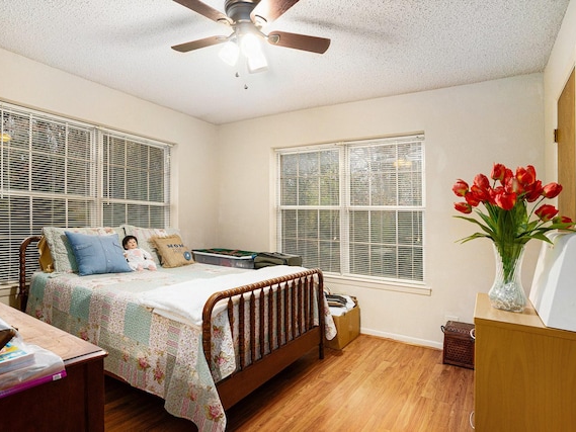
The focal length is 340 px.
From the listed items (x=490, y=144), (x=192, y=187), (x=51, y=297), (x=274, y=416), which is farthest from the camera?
(x=192, y=187)

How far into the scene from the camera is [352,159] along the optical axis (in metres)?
3.86

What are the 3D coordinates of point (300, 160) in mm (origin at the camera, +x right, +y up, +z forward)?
(149, 686, 4200)

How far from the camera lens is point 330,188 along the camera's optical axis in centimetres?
399

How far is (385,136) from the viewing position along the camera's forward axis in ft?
11.8

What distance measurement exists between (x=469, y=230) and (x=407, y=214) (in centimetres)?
60

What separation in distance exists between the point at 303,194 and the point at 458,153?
1739 millimetres

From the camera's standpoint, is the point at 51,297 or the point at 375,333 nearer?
the point at 51,297

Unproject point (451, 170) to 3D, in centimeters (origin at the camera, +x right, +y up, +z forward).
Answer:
(157, 44, 327)

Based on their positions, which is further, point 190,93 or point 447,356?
point 190,93

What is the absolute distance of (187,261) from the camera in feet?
11.4

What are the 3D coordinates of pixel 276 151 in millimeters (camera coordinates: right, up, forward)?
(-142, 822, 4327)

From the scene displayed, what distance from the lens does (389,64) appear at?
2.82 meters

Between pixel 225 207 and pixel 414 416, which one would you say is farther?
pixel 225 207

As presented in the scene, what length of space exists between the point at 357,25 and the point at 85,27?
184cm

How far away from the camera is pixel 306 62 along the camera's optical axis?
111 inches

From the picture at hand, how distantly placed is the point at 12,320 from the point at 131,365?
3.16 feet

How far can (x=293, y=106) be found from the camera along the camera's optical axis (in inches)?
155

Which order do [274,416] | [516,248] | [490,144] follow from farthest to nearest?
1. [490,144]
2. [274,416]
3. [516,248]

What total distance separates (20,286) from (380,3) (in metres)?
3.38

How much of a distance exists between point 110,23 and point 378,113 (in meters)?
2.52

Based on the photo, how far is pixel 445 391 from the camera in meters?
2.48

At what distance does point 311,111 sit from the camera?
3.98 metres
